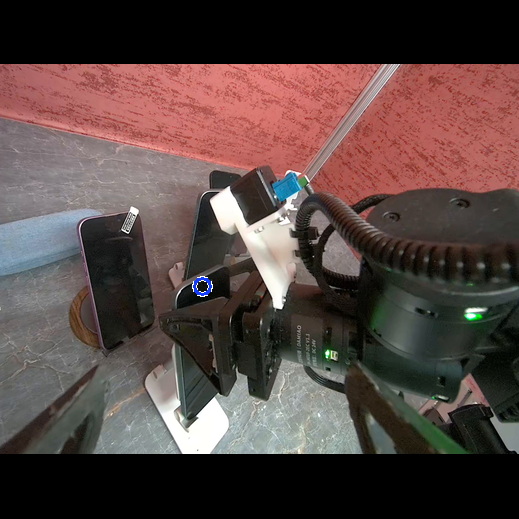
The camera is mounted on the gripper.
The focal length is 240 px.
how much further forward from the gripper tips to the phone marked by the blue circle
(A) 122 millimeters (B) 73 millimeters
(A) 122 millimeters
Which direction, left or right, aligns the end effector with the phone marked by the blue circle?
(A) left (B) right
(A) left
